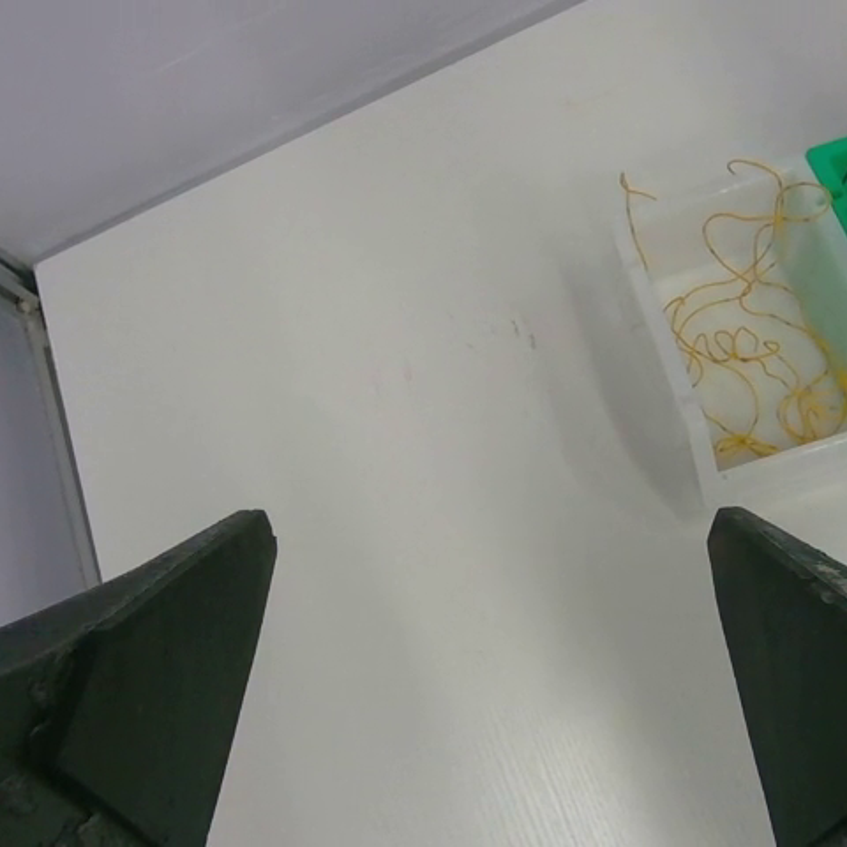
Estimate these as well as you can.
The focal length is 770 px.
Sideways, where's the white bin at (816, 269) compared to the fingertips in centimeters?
19.0 cm right
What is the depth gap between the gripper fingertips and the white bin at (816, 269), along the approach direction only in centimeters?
Around 27.4 cm
